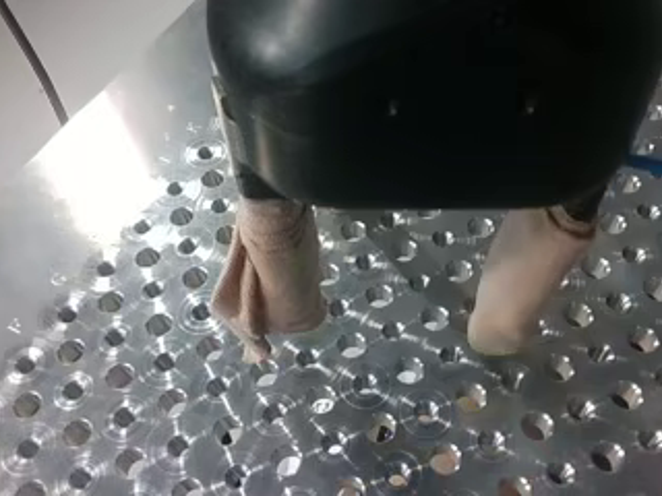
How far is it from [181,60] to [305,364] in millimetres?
160

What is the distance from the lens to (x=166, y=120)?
26.4cm

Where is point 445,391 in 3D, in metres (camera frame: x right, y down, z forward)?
(0.034, 0.043, 0.185)

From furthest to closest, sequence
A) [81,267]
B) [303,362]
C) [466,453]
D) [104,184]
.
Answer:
[104,184], [81,267], [303,362], [466,453]

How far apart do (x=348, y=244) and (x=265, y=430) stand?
0.228 ft

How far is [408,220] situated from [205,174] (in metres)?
0.081

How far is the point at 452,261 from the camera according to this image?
0.211 meters

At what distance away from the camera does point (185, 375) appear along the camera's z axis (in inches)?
7.78

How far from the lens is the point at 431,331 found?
19.7cm

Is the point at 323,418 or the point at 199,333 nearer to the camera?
the point at 323,418

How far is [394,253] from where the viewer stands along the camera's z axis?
21.5cm

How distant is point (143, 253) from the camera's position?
0.226 m

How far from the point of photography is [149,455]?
0.603ft

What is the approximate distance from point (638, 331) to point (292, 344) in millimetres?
108

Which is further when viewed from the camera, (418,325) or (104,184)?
(104,184)

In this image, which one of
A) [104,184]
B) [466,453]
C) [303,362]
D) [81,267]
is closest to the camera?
[466,453]

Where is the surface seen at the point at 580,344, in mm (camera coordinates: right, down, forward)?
(77, 30, 189)

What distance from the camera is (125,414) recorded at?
192mm

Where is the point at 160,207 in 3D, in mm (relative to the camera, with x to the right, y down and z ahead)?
(-63, -15, 237)

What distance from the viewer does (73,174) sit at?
25.1 centimetres

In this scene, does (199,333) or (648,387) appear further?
(199,333)

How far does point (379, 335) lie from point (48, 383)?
0.104 meters

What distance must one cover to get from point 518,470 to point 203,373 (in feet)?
0.321
